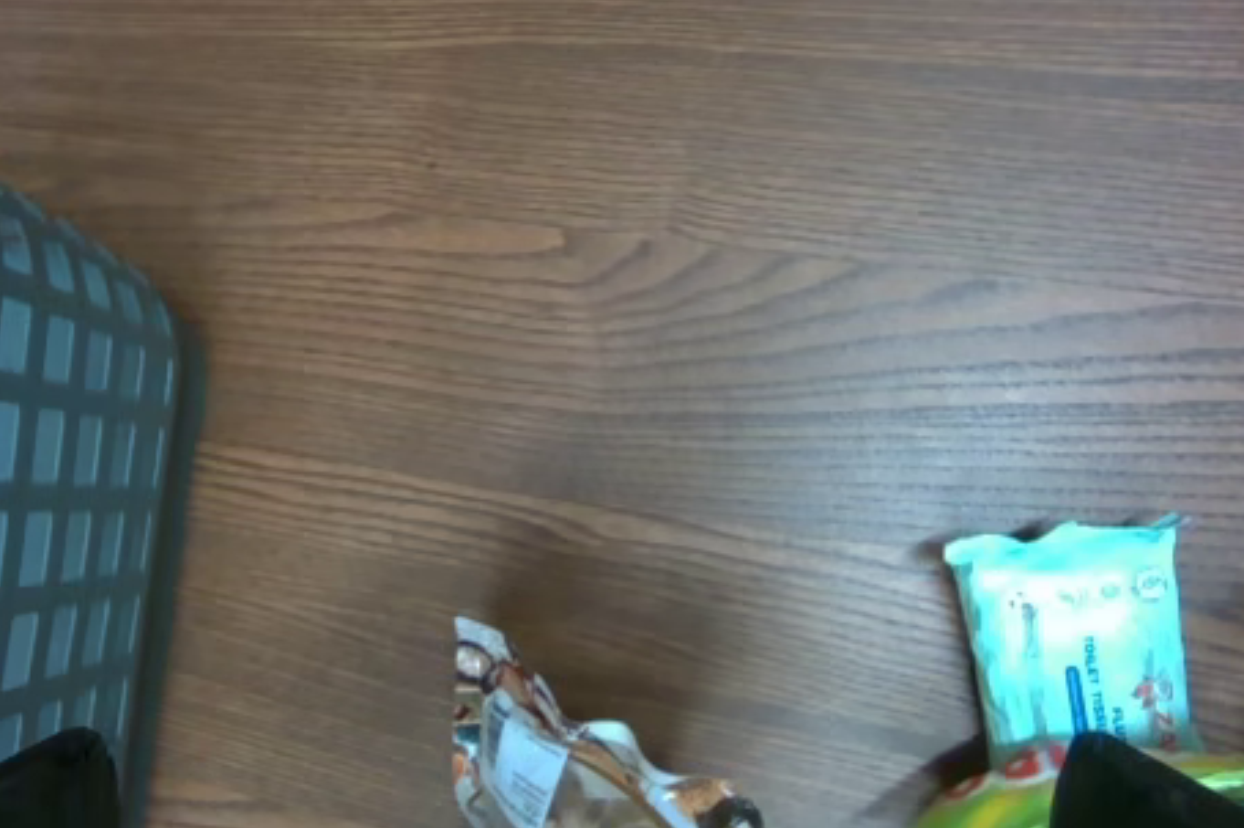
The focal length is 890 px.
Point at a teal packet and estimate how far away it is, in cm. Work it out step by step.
Position in the image: (1070, 593)
Edge pixels: (973, 649), (1180, 632)
Size in pixels = sqrt((1180 - 973)^2 + (649 - 632)^2) = 208 px
Real size: about 7.2 cm
Depth = focal length * real size / size in pixels = 890 * 7.2 / 208 = 30.8 cm
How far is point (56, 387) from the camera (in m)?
0.306
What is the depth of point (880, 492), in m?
0.372
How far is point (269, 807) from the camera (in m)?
0.414
